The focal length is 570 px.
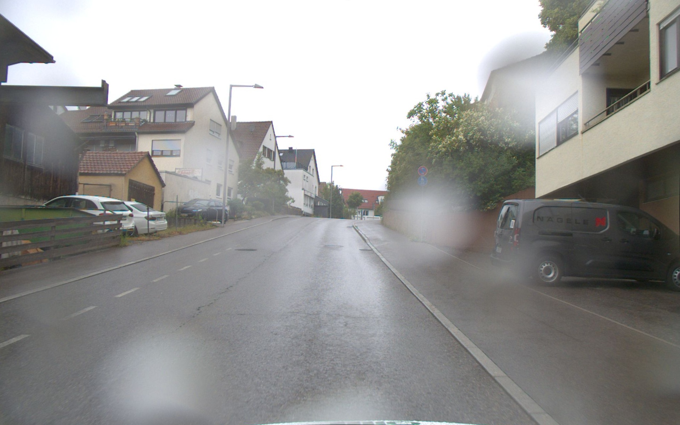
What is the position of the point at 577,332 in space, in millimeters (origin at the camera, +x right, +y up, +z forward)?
(2865, -1451, 7072)

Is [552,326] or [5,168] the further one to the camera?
[5,168]

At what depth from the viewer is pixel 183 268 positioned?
539 inches

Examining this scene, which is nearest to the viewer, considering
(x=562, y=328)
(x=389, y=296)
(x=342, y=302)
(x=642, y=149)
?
(x=562, y=328)

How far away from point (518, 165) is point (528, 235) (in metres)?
14.1

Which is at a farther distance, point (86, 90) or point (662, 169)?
point (86, 90)

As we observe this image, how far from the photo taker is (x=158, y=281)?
11.2 m

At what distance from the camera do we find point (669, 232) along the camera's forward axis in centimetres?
1250

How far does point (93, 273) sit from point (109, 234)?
5.52 m

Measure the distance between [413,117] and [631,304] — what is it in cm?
2022

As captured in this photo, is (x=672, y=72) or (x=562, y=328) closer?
(x=562, y=328)

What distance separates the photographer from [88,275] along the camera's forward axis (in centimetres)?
1176

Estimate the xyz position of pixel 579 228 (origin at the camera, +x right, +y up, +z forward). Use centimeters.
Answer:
(507, -40, 1241)

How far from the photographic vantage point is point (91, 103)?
18.5 metres

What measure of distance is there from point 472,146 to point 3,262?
23.8 metres

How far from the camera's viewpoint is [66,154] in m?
25.4

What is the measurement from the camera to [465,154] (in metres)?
25.2

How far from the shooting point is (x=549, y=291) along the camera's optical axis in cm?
1061

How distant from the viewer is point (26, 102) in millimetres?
18647

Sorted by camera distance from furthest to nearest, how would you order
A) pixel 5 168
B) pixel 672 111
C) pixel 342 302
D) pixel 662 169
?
pixel 5 168 > pixel 662 169 > pixel 672 111 > pixel 342 302

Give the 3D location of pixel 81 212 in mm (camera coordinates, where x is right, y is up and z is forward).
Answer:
(-7884, -103, 17061)

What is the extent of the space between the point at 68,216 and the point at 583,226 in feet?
45.5

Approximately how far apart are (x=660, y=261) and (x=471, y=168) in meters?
12.3
